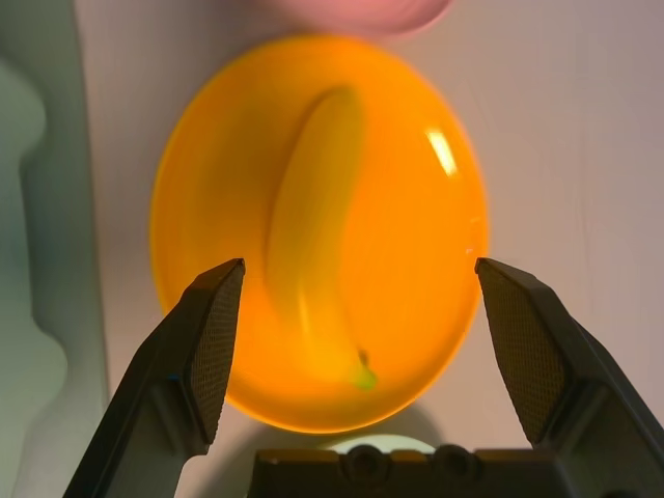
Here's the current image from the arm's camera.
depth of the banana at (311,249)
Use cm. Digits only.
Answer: 21.3
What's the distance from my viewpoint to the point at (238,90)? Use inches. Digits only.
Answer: 7.4
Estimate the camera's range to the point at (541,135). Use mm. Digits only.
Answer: 318
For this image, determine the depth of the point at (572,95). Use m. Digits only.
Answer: 0.337
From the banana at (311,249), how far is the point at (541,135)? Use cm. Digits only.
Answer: 22.3
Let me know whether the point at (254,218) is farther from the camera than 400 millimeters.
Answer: No
